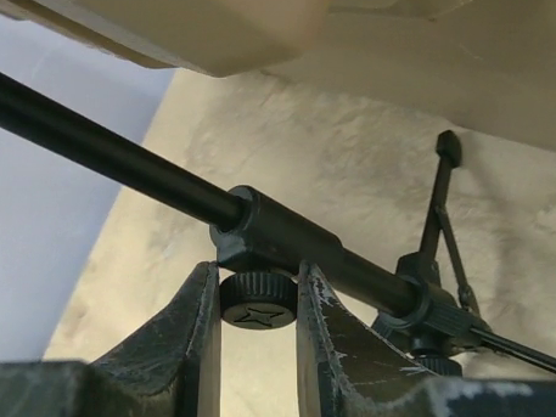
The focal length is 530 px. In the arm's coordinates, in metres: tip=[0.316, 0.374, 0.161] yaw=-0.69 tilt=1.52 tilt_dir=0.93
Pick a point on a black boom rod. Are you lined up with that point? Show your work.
Black boom rod: at (44, 133)
Spot straight below the gripper: (258, 306)
Offset right in the image ~ -0.008 m
Offset up in the image ~ 0.024 m
Image right, in the arm's axes = (cos(yaw), sin(yaw)) = (cos(-0.69), sin(-0.69)) = (0.771, -0.637)
Image up, in the arm's axes = (-sin(yaw), cos(yaw)) = (0.637, 0.771)
Move = offset right * image right + offset up * image up = -0.008 * (0.771, -0.637) + 0.024 * (0.637, 0.771) = (0.009, 0.024) m
New position = tip + move = (0.316, 0.374) + (0.009, 0.024) = (0.325, 0.398) m
Length of the move = sqrt(0.009**2 + 0.024**2) = 0.026 m
Lined up (within 0.02 m)? 0.026 >= 0.02, so no
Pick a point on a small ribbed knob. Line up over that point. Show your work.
Small ribbed knob: at (259, 300)
Spot straight below the gripper: (258, 306)
Offset right in the image ~ 0.009 m
Offset up in the image ~ -0.005 m
Image right, in the arm's axes = (cos(yaw), sin(yaw)) = (cos(-0.69), sin(-0.69)) = (0.771, -0.637)
Image up, in the arm's axes = (-sin(yaw), cos(yaw)) = (0.637, 0.771)
Move = offset right * image right + offset up * image up = 0.009 * (0.771, -0.637) + (-0.005) * (0.637, 0.771) = (0.004, -0.010) m
New position = tip + move = (0.316, 0.374) + (0.004, -0.010) = (0.320, 0.364) m
Length of the move = sqrt(0.004**2 + (-0.010)**2) = 0.011 m
Lined up already (within 0.02 m)? 0.011 < 0.02, so yes
